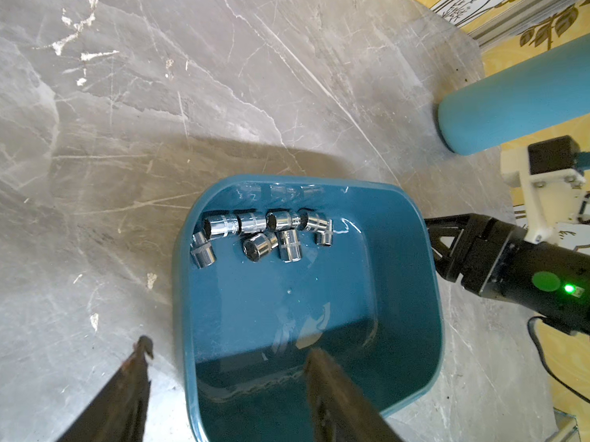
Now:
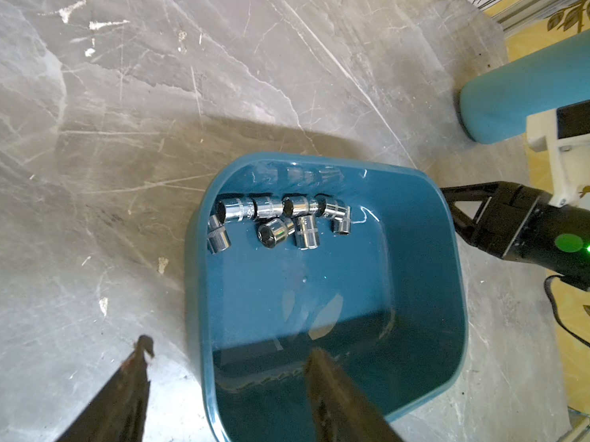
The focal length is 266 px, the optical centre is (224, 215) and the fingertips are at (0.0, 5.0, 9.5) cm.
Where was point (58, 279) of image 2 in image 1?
[51, 297]
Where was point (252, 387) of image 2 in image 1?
[239, 396]
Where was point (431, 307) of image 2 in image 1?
[411, 315]
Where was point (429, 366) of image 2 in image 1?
[409, 372]
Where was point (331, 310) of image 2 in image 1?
[315, 320]
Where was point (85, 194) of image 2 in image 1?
[77, 215]
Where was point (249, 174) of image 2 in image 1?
[234, 191]
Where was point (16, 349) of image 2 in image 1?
[10, 365]
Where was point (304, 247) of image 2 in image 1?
[288, 260]
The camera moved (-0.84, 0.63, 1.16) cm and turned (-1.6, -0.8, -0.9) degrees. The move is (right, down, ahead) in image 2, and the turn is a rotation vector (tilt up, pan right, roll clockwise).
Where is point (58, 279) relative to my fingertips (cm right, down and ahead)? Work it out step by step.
Match in image 1: (51, 297)
Lens distortion: small
Corrected for the turn = (51, 297) rotated by (1.6, 0.8, 0.9) degrees = (56, 286)
Shift in y = 286 - 279 = 7 px, too small to triangulate
Estimated depth ≈ 16.0 cm
Right of the camera ≈ -10.0 cm
Down from the camera ≈ 3.6 cm
Offset = (right, down, depth) - fingertips = (-10.0, 3.6, 16.0) - (0.0, 5.0, 9.5) = (-10.0, -1.4, 6.5) cm
Between the fingers? no
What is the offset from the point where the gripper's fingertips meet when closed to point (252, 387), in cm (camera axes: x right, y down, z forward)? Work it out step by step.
Match in image 1: (239, 396)
Lens distortion: small
Corrected for the turn = (239, 396) rotated by (1.6, 0.8, 0.9) degrees = (240, 386)
Shift in x = 240 - 252 = -12 px
Pixels from centre = 240 - 224 = 16 px
Depth = (focal length · move right - pixels from centre · move ahead) / shift = (266 · (-0.84) - 16 · 1.16) / (-12) = (-223.44 - 18.56) / (-12) = -242 / (-12) = 20.2 cm
Right of the camera ≈ 2.1 cm
Down from the camera ≈ 12.3 cm
Offset = (right, down, depth) - fingertips = (2.1, 12.3, 20.2) - (0.0, 5.0, 9.5) = (2.1, 7.3, 10.7) cm
Between the fingers? no
